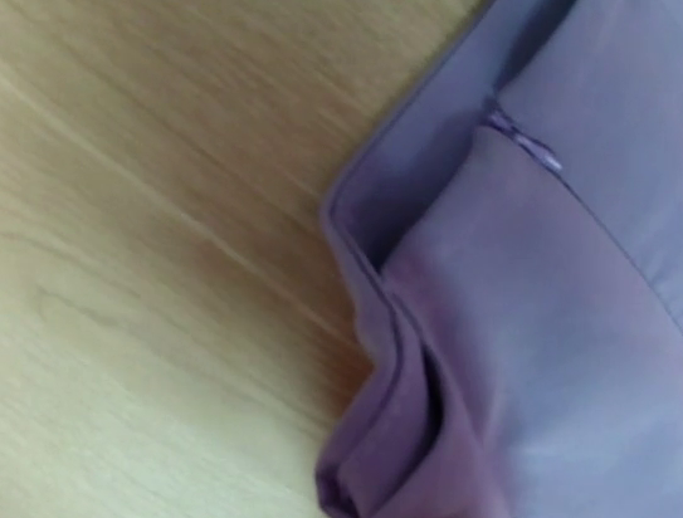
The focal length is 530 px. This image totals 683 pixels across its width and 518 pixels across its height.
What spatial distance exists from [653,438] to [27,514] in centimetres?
22.1

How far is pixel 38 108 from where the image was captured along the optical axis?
11.5 cm

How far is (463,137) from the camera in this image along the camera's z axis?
13.7 cm

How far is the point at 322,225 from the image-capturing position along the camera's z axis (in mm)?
132

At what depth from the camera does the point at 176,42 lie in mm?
120

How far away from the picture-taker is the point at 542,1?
0.137 m

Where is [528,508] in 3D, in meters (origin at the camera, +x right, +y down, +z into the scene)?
(0.062, 0.083, 0.154)

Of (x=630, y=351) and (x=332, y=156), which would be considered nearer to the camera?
(x=332, y=156)

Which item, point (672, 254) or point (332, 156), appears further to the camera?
point (672, 254)

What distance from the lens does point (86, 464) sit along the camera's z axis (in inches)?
5.04

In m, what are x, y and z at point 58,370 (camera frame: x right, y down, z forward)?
(-0.076, 0.029, 0.124)

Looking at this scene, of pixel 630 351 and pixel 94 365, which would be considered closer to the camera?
pixel 94 365

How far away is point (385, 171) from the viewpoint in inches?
5.26

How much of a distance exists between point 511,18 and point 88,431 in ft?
0.545

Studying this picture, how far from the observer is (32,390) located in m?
0.123

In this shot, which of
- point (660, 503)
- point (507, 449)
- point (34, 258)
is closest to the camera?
point (34, 258)

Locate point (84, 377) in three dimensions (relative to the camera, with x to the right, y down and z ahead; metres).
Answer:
(-0.069, 0.031, 0.126)

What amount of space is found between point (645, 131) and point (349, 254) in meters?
0.108

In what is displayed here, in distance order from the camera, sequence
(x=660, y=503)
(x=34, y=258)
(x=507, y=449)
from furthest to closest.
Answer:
1. (x=660, y=503)
2. (x=507, y=449)
3. (x=34, y=258)

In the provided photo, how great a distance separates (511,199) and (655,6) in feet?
0.319

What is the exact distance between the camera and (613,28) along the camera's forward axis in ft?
0.465

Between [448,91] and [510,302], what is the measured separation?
0.061 metres
